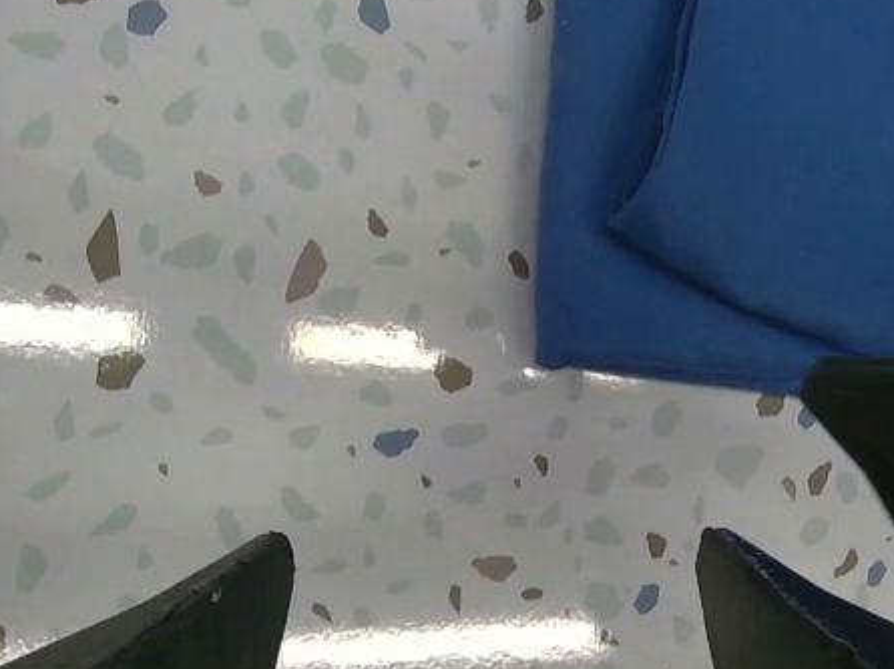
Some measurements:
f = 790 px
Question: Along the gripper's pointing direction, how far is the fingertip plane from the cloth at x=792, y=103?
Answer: around 24.6cm

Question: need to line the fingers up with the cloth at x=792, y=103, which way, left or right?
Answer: right

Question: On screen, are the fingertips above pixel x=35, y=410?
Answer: no

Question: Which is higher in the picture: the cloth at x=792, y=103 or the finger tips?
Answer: the cloth at x=792, y=103

